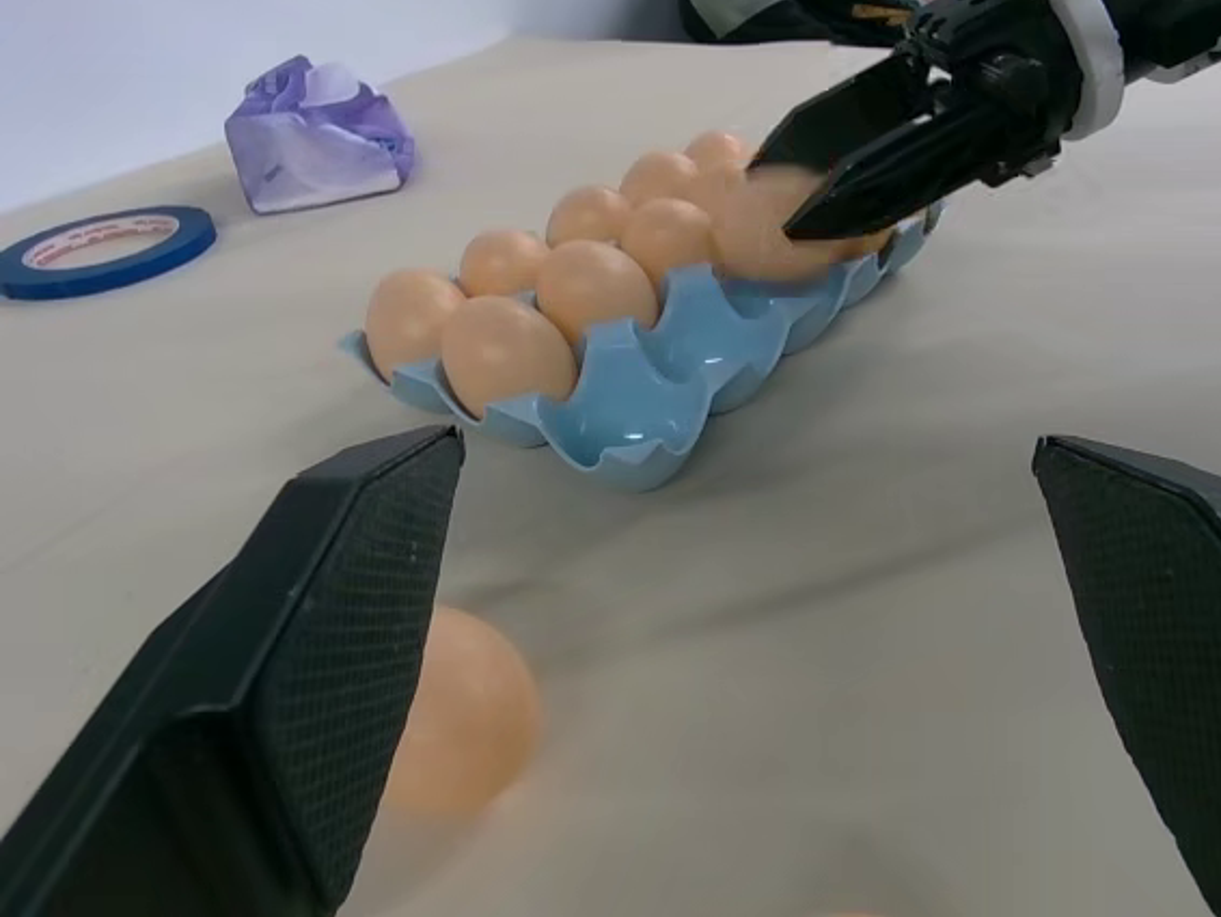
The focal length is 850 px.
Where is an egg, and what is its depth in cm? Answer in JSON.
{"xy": [415, 303], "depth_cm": 29.3}
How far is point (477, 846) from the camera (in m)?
0.167
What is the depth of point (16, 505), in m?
0.288
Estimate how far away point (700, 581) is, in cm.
22.7
